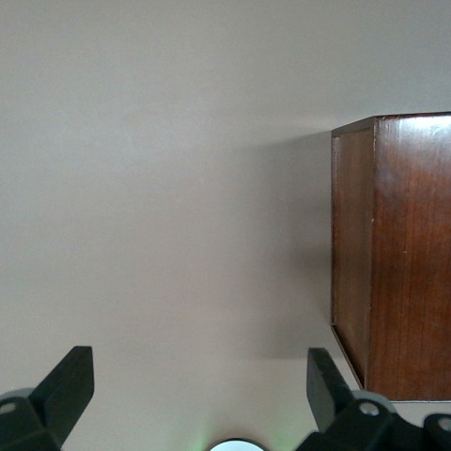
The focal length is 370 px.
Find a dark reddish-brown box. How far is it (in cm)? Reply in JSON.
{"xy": [436, 254], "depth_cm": 40.8}
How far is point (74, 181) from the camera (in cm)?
64.0
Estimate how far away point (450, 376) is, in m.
0.43
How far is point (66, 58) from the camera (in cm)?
60.2
